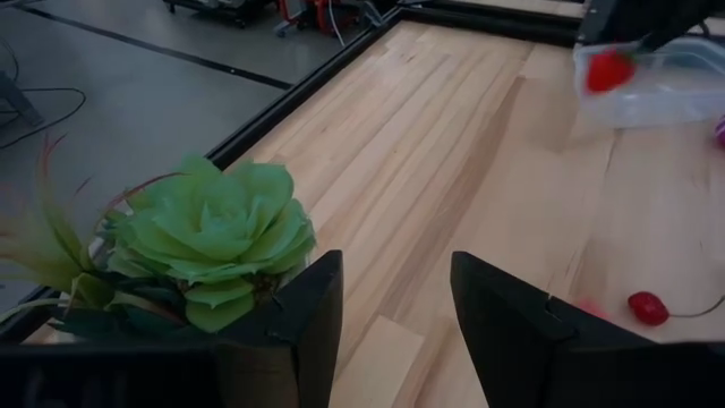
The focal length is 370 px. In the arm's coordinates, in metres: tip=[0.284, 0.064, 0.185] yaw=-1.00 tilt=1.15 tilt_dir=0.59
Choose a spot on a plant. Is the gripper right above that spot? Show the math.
Plant: pixel (210, 239)
Where the gripper would land: below the image
Error right in the image: about -0.083 m
Error up in the image: about 0.044 m
Image right, in the arm's axes = (cos(yaw), sin(yaw)) = (cos(-1.00), sin(-1.00)) = (0.540, -0.841)
Image up, in the arm's axes = (-sin(yaw), cos(yaw)) = (0.841, 0.540)
Move = error right * image right + error up * image up = -0.083 * (0.540, -0.841) + 0.044 * (0.841, 0.540) = (-0.008, 0.094) m
Target = tip + move = (0.284, 0.064) + (-0.008, 0.094) = (0.276, 0.158) m
Length of the move = sqrt((-0.008)^2 + 0.094^2) = 0.094 m
Lined up (within 0.02 m)? 0.094 >= 0.02, so no
